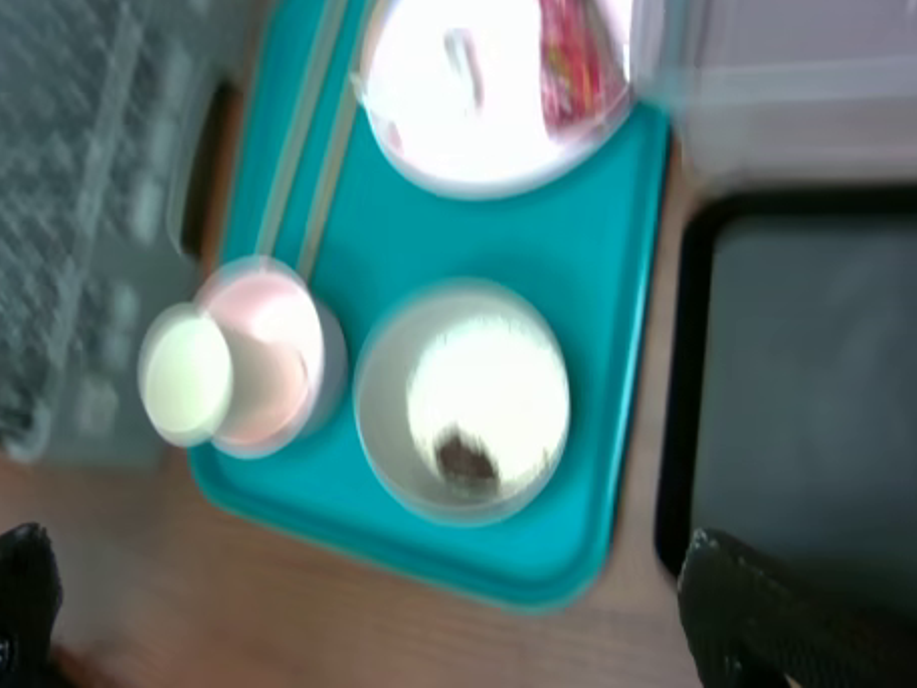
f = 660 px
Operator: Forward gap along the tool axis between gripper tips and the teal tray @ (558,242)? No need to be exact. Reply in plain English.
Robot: 28 cm or so.
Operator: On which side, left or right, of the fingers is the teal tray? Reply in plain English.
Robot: Right, that's it.
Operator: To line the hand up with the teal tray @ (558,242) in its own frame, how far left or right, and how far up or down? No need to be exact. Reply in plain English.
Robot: The gripper should go 11 cm right and 4 cm down.
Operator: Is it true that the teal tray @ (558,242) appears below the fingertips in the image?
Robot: No.
